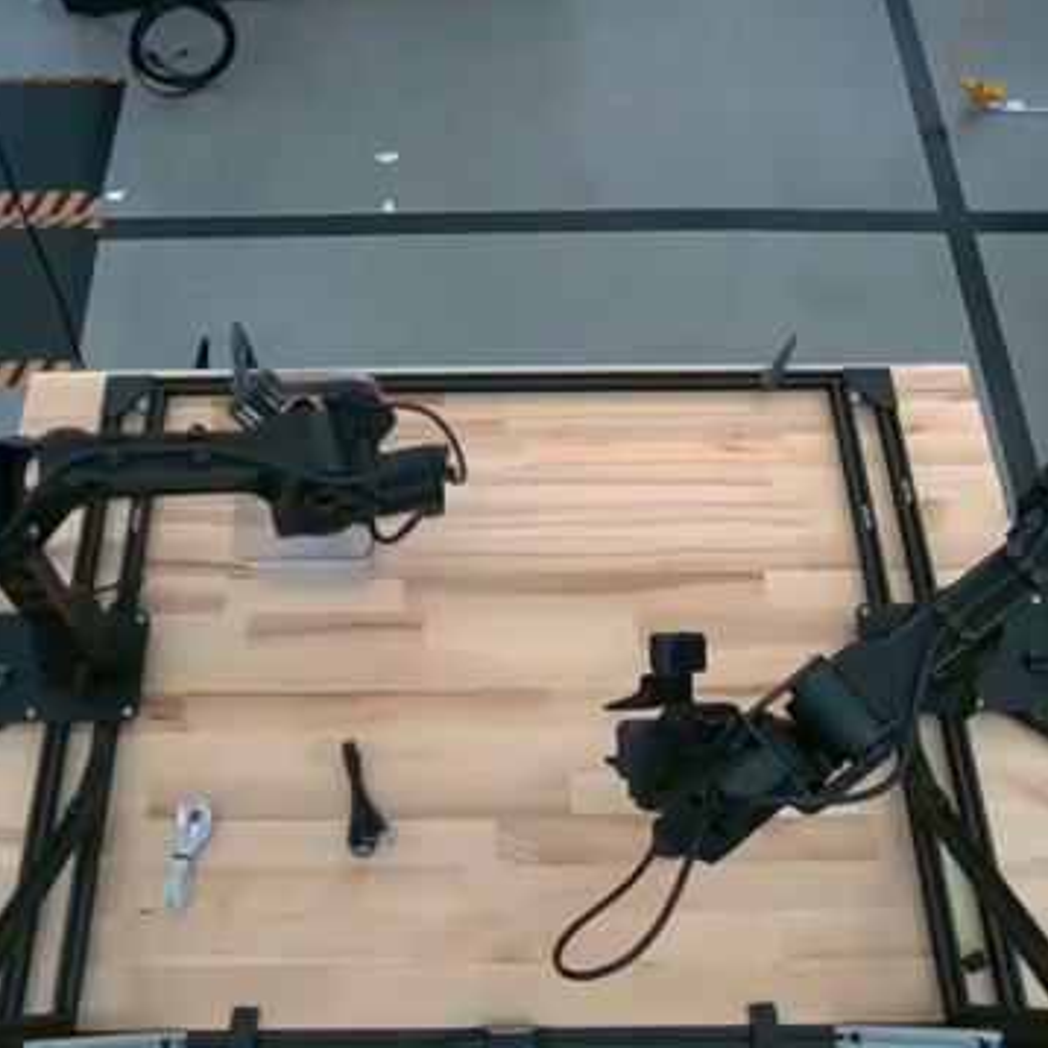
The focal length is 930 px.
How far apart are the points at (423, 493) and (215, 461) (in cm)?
18.3
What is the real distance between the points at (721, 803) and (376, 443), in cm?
44.8
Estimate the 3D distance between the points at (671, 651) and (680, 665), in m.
0.01
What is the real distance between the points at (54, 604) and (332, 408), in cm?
30.2
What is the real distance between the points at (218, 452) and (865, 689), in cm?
49.8
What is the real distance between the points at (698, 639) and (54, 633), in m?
0.59
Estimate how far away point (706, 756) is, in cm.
72.2
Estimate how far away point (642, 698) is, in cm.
77.7
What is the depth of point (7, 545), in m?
0.68
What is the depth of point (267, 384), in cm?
84.9
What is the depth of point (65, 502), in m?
0.68
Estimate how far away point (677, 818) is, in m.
0.66
